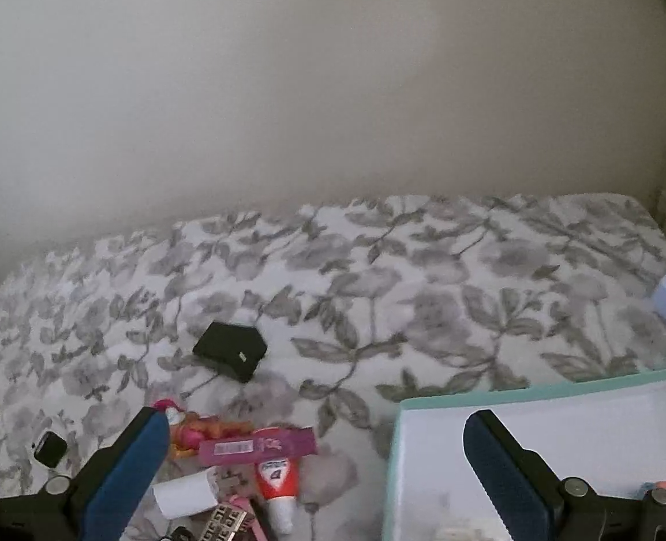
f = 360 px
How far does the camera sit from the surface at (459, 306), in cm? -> 29.5
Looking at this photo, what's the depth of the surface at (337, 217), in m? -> 0.443
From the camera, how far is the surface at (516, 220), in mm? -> 378
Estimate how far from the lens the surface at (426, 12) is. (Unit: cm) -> 33.0
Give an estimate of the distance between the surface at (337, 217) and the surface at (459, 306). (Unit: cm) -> 20.5
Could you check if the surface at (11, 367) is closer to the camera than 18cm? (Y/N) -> N
